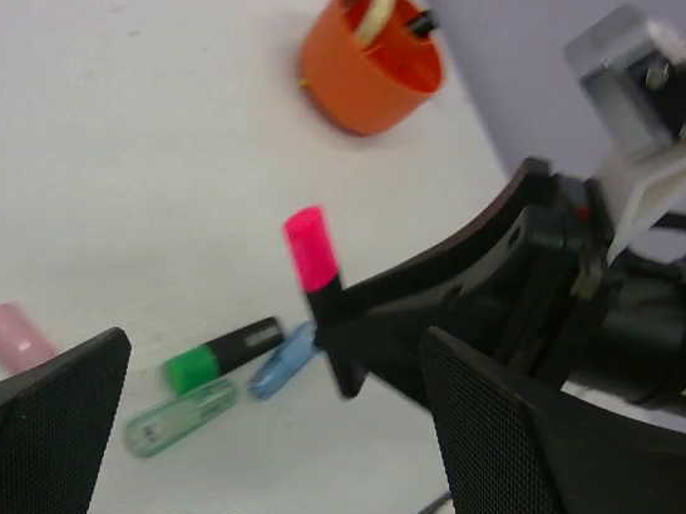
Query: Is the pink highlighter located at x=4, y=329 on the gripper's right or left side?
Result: Left
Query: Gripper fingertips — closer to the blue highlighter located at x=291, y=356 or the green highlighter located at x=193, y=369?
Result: The green highlighter
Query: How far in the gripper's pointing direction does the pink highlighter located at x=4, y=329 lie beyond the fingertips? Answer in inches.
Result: Approx. 3.8 inches
